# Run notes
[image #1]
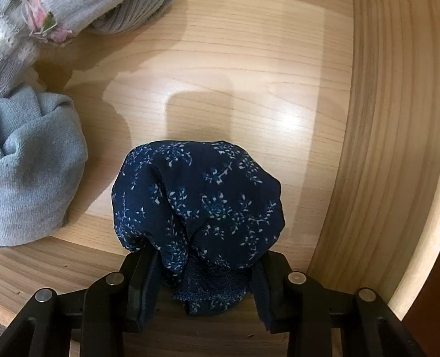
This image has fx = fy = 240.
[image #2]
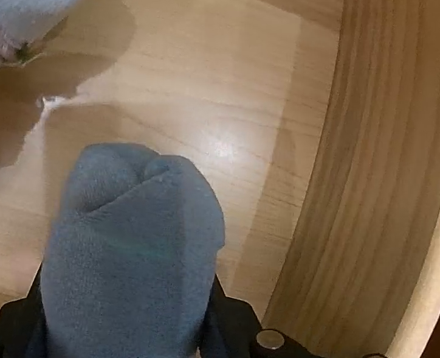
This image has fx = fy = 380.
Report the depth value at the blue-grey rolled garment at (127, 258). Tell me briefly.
3.3 inches from the camera.
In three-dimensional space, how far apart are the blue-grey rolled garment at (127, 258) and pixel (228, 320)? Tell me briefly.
roughly 1.3 inches
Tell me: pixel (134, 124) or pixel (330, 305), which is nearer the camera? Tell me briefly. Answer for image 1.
Pixel (330, 305).
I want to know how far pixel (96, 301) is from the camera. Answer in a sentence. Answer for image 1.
I'd estimate 2.4 inches.
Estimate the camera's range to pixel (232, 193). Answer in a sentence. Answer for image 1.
The depth is 3.5 inches.
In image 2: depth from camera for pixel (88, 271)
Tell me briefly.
Looks like 3.2 inches.
